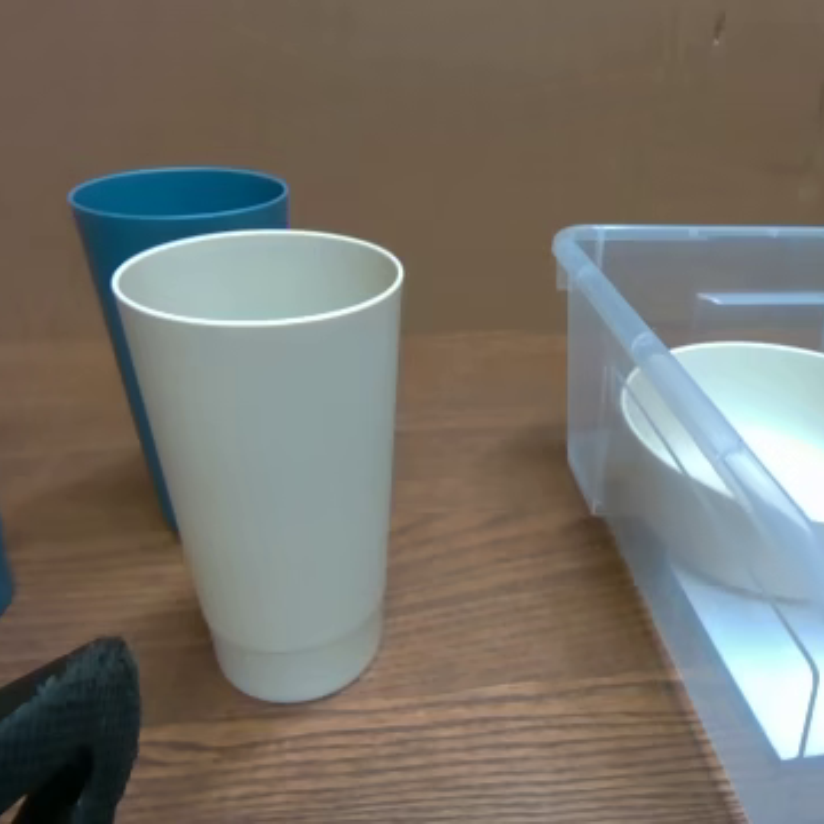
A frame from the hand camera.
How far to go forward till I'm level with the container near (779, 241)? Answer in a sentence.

Measured along the approach axis, the fingertips are short of the container near (779, 241) by 14.2 in.

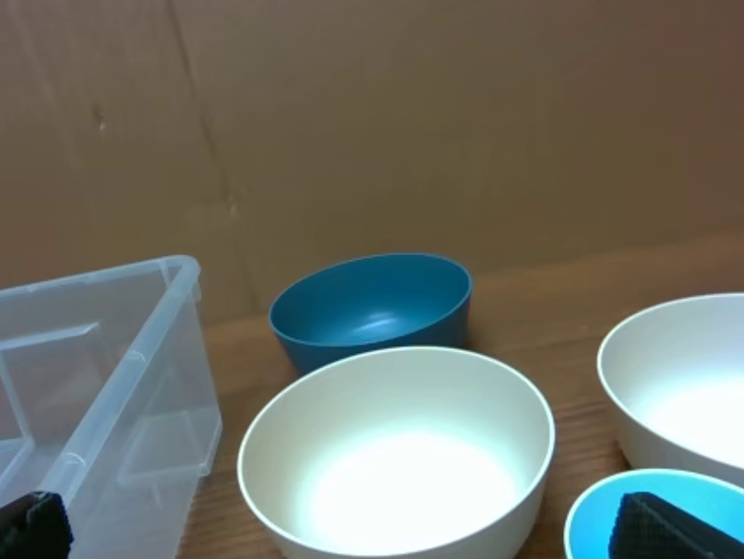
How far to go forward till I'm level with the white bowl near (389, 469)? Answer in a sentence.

Measured along the approach axis, the fingertips are short of the white bowl near (389, 469) by 8.9 in.

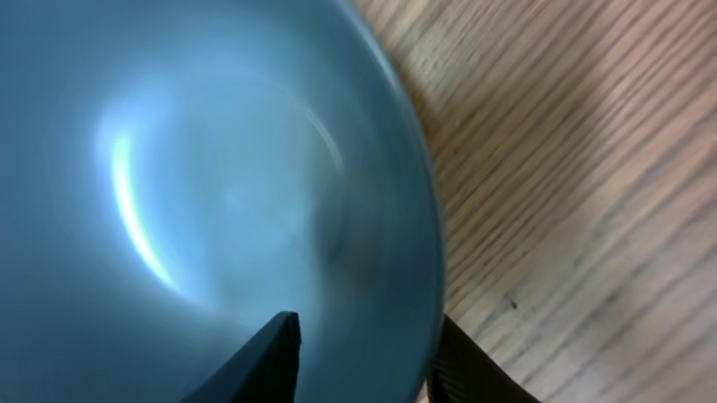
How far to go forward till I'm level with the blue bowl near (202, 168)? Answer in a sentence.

Measured along the approach axis, the fingertips are short of the blue bowl near (202, 168) by 2.6 in.

